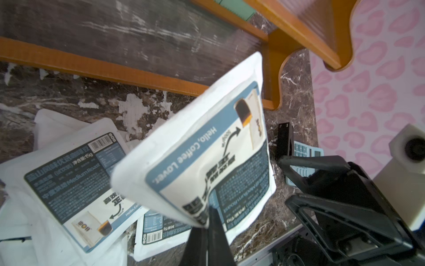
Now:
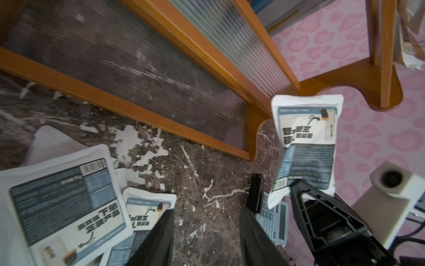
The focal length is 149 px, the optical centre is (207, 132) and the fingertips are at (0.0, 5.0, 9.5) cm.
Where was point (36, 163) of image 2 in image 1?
[42, 148]
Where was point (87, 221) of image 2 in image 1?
[112, 195]
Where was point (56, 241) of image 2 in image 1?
[87, 216]
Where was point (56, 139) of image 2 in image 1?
[58, 122]
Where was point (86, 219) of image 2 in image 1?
[110, 193]
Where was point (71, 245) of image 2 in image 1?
[102, 217]
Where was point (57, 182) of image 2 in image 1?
[69, 162]
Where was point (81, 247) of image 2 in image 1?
[113, 218]
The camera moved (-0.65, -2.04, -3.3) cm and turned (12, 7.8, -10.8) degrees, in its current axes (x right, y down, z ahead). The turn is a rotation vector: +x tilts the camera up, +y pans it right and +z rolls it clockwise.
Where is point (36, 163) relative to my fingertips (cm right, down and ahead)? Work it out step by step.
In image 1: (42, 148)
Lens distortion: small
Without the rotation = (42, 148) rotated by (-12, -7.8, 10.8) degrees = (-20, 146)
Parallax in x = -20 - 36 = -56 px
Pixels from centre = -20 - 207 = -227 px
Depth = (focal length · move right - pixels from centre · move ahead) / parallax = (149 · (-0.65) - (-227) · (-3.3)) / (-56) = (-96.85 - 749.1) / (-56) = -845.95 / (-56) = 15.1 cm
Right of the camera ≈ -17.4 cm
Down from the camera ≈ 3.0 cm
From the fingertips = (right, down, depth) - fingertips = (-17.4, 3.0, 15.1) - (0.0, 5.0, 9.5) = (-17.4, -2.0, 5.6) cm
Between the fingers? no
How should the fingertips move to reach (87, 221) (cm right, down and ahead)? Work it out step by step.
In image 1: (112, 195)
Lens distortion: small
Without the rotation = (112, 195) rotated by (-12, -7.8, 10.8) degrees = (50, 220)
Parallax in x = 50 - 87 = -37 px
Pixels from centre = 50 - 207 = -157 px
Depth = (focal length · move right - pixels from centre · move ahead) / parallax = (149 · (-0.65) - (-157) · (-3.3)) / (-37) = (-96.85 - 518.1) / (-37) = -614.95 / (-37) = 16.6 cm
Right of the camera ≈ -13.4 cm
Down from the camera ≈ 9.3 cm
From the fingertips = (right, down, depth) - fingertips = (-13.4, 9.3, 16.6) - (0.0, 5.0, 9.5) = (-13.4, 4.3, 7.1) cm
Between the fingers? no
